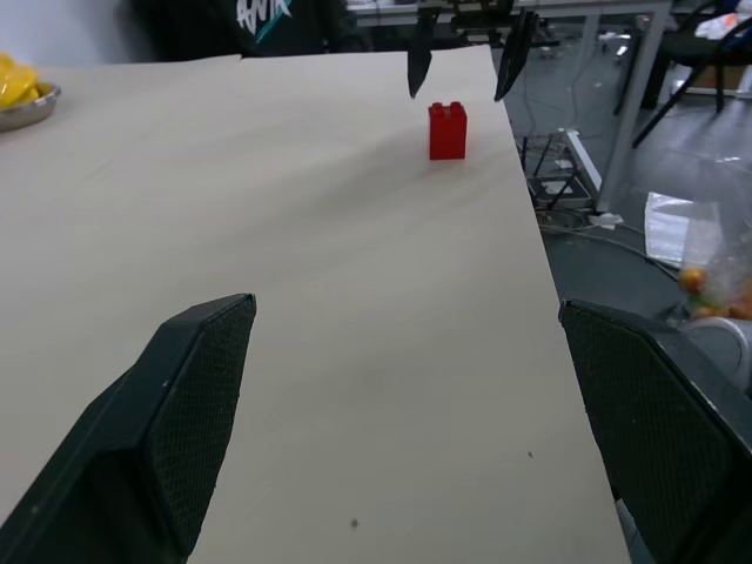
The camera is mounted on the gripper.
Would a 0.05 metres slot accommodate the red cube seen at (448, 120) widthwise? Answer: Yes.
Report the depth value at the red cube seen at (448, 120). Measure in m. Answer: 0.370 metres.
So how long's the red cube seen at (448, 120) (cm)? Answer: 4.2 centimetres.
